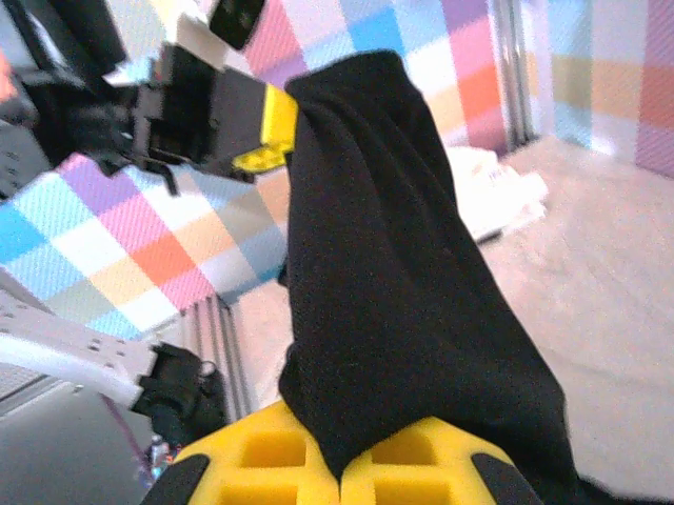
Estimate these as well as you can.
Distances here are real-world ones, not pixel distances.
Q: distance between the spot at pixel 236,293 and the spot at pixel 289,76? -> 0.434 meters.
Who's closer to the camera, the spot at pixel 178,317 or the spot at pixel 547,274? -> The spot at pixel 547,274.
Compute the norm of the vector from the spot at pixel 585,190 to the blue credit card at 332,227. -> No blue credit card visible.
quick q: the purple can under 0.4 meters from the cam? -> Not visible.
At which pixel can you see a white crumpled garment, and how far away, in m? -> 494,196, 0.652 meters
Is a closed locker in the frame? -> No.
